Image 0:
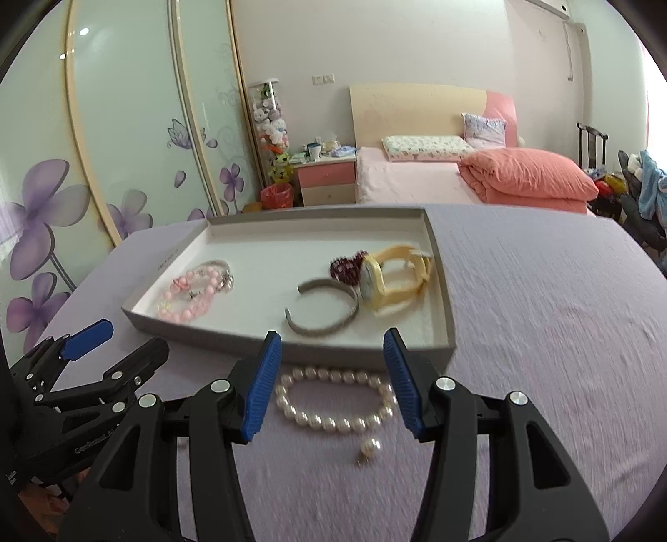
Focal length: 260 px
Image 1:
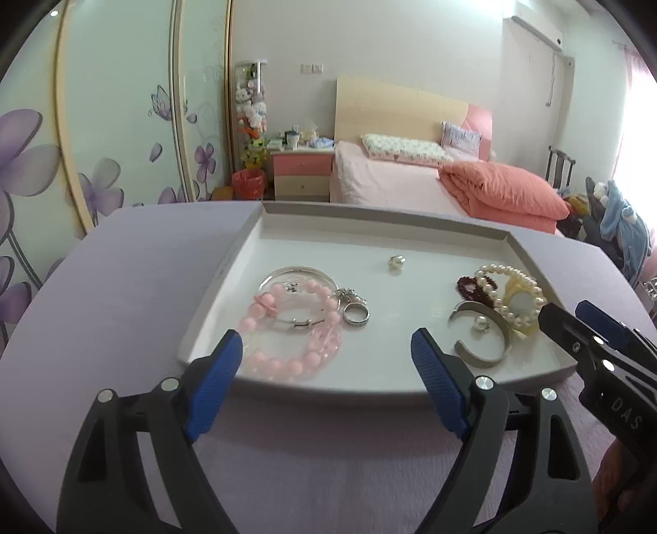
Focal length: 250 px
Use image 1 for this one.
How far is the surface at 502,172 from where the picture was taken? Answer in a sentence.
The camera is 101.8 cm from the surface at 502,172.

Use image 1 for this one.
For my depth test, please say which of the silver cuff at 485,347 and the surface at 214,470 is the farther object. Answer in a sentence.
The silver cuff at 485,347, it's more distant.

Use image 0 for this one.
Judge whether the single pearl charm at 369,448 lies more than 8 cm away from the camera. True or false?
True.

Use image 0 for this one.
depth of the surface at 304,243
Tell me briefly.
Roughly 32.8 cm from the viewpoint.

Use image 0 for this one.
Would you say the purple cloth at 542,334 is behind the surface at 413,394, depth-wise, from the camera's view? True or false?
True.

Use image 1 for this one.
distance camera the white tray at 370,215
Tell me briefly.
Approximately 28.3 cm.

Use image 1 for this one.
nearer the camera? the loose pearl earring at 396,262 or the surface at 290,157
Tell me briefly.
The loose pearl earring at 396,262, I think.

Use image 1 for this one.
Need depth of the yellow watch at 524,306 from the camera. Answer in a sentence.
I'd say 17.4 cm.

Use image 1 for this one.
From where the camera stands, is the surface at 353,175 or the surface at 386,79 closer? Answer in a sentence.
The nearer one is the surface at 353,175.

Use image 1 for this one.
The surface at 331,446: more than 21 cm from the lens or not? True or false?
False.

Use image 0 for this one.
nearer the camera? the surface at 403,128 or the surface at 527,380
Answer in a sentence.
The surface at 527,380 is nearer.

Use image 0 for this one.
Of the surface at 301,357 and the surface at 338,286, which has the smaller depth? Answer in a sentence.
The surface at 301,357 is closer.

